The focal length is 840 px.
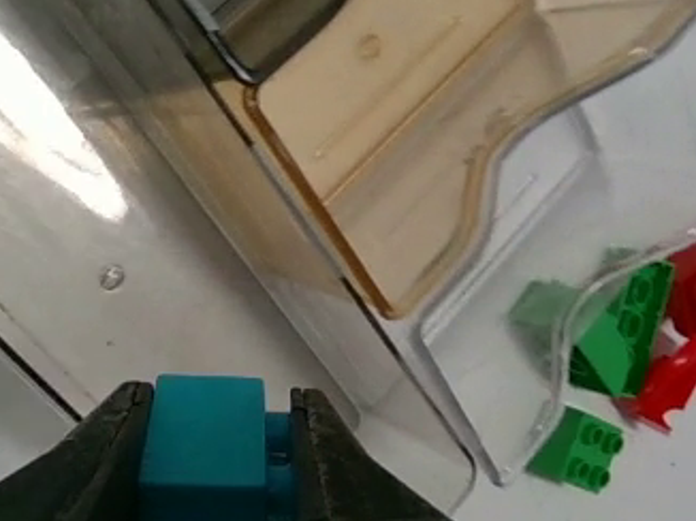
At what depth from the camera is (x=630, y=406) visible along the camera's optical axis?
0.41m

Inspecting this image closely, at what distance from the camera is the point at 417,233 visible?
0.26 meters

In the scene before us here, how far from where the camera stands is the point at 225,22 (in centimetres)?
25.4

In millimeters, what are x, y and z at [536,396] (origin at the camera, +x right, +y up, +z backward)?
(82, -60, -377)

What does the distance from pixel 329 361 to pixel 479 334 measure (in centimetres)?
7.7

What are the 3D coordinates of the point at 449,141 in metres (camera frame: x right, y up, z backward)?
(0.034, 0.040, -0.296)

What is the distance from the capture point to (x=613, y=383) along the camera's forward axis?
14.06 inches

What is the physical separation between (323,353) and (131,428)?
186 mm

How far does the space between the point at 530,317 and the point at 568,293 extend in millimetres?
20

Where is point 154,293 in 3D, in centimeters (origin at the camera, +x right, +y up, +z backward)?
(-6.1, -1.0, -25.9)

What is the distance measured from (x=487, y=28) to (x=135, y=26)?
163 mm

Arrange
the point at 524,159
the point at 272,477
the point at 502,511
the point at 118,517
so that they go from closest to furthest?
the point at 118,517, the point at 272,477, the point at 524,159, the point at 502,511

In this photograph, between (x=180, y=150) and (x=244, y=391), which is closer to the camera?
(x=244, y=391)

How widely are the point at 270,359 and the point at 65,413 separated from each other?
7.3 cm

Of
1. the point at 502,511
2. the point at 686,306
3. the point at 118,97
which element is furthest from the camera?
the point at 686,306

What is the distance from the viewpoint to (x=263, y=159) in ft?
0.68

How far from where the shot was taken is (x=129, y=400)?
129 mm

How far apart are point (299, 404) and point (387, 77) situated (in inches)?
7.55

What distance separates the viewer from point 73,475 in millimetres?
95

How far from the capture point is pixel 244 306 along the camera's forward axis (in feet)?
0.92

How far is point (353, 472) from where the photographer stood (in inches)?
3.92

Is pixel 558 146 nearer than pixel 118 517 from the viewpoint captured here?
No
